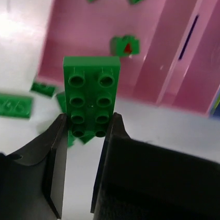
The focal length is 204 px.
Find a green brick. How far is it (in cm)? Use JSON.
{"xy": [91, 96], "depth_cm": 12.5}
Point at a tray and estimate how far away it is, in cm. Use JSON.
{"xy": [88, 39], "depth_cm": 27.5}
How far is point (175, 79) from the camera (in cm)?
31.4
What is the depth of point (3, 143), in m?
0.312
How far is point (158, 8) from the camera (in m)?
0.275
